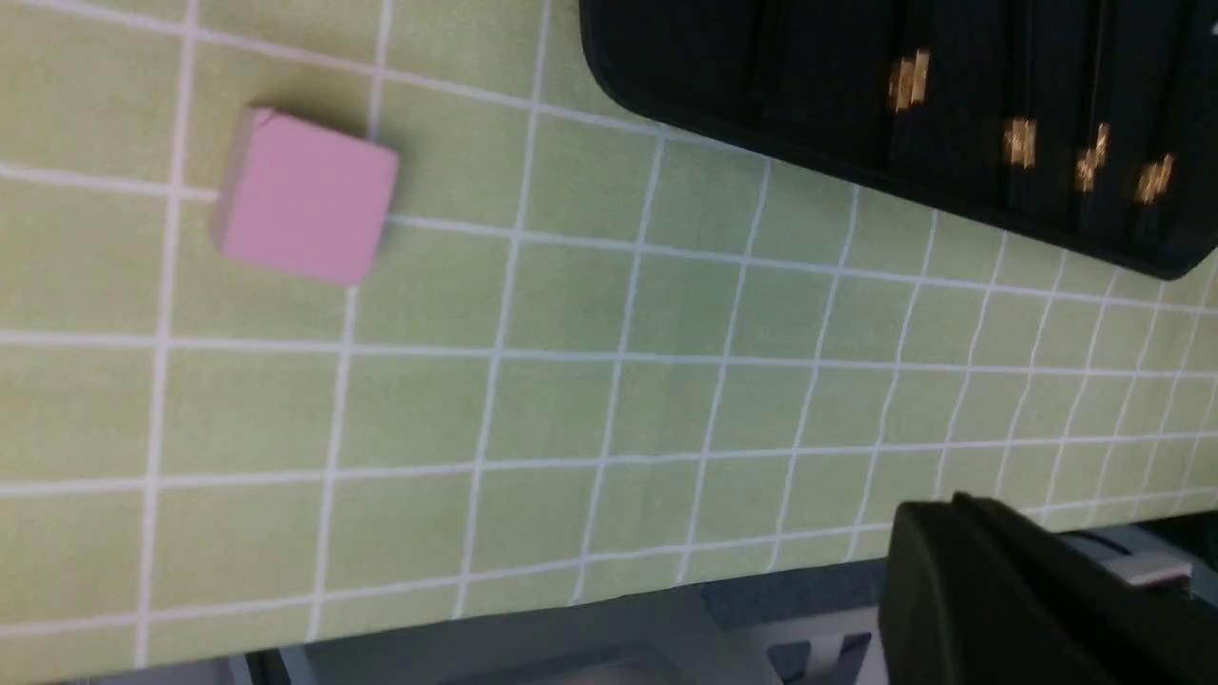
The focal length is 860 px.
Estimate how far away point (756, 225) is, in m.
0.325
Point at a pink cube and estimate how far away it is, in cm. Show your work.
Position in the image: (308, 199)
Edge pixels: (224, 174), (385, 219)
Span in pixels = sqrt((385 - 224)^2 + (219 - 174)^2) = 167 px
Actual span: about 4.1 cm
Distance = focal length * actual span / span in pixels = 860 * 4.1 / 167 = 21.1 cm
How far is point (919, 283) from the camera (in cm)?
37.8
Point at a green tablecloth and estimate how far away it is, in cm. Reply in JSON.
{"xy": [571, 408], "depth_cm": 30.5}
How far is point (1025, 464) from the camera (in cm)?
45.1
